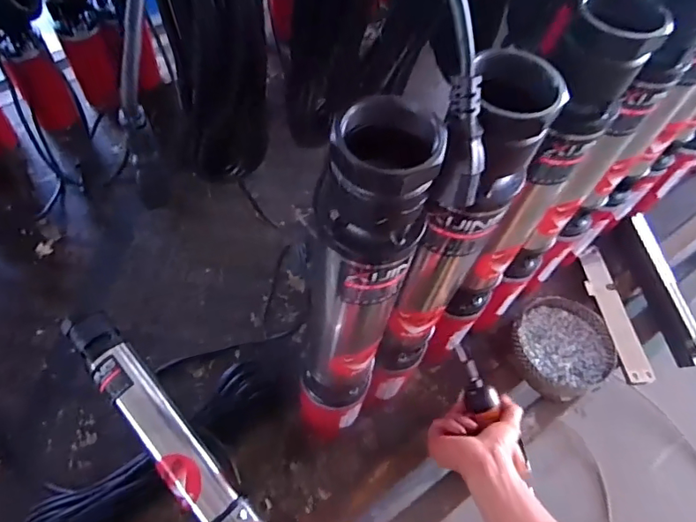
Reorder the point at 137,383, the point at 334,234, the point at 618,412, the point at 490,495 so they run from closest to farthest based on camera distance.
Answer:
the point at 334,234
the point at 490,495
the point at 137,383
the point at 618,412

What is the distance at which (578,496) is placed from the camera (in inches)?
57.80

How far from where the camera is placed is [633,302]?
0.851 meters

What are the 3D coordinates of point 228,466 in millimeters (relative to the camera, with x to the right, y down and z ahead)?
(-145, 247, 590)

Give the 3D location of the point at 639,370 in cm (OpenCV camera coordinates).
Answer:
(42.5, 16.1, 77.0)

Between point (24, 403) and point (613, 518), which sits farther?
point (613, 518)

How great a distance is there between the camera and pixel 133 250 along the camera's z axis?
0.787 metres

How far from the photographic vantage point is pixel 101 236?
79.8cm

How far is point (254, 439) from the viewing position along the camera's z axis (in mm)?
683

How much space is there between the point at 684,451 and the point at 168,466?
163.4 centimetres

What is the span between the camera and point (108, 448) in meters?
0.654

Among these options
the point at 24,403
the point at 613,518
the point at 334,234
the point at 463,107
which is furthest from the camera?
the point at 613,518

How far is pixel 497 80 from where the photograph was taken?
0.953 ft

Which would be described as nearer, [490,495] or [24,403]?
[490,495]

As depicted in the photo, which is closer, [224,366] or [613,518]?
[224,366]

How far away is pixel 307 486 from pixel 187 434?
0.575ft

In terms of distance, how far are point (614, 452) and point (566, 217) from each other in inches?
50.88

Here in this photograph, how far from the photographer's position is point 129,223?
0.815 m

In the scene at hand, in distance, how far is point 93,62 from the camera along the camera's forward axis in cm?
86.5

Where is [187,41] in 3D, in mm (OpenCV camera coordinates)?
(-105, -142, 317)

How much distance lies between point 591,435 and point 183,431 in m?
1.370

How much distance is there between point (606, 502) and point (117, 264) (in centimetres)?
146.4

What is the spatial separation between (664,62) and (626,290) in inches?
21.71
